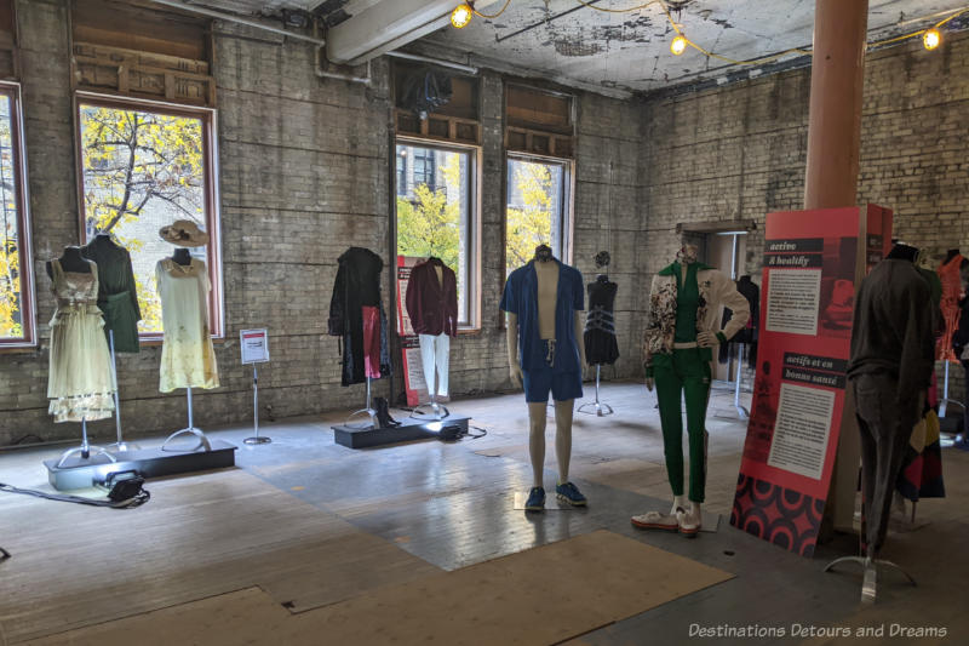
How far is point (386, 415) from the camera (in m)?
6.438
